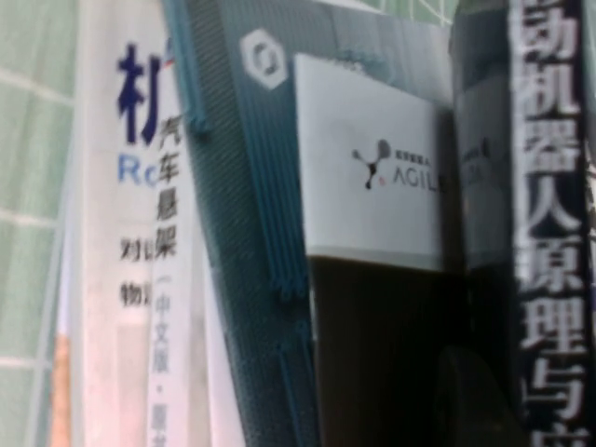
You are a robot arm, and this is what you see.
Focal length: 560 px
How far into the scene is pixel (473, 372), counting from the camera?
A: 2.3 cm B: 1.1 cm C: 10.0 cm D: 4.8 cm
C: 10.0 cm
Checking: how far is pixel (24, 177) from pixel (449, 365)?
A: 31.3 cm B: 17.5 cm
B: 17.5 cm
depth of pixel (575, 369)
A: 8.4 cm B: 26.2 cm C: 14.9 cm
A: 8.4 cm
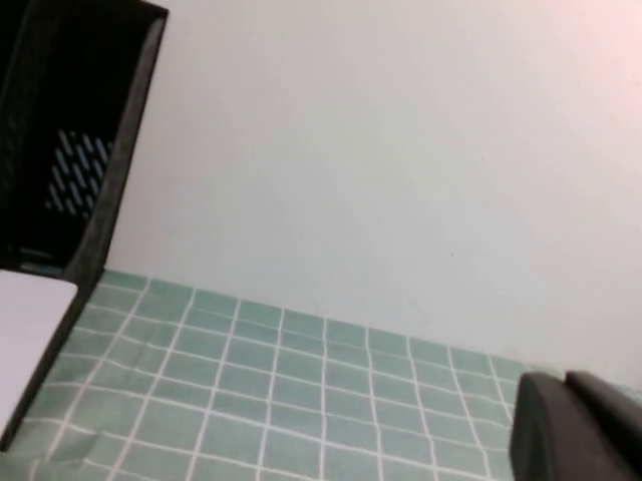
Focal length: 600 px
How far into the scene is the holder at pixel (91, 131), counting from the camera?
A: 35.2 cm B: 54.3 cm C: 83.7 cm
B: 54.3 cm
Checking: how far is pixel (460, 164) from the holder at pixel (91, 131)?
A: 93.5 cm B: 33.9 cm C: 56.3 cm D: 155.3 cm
B: 33.9 cm
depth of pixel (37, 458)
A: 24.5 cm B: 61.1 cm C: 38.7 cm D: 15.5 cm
C: 38.7 cm
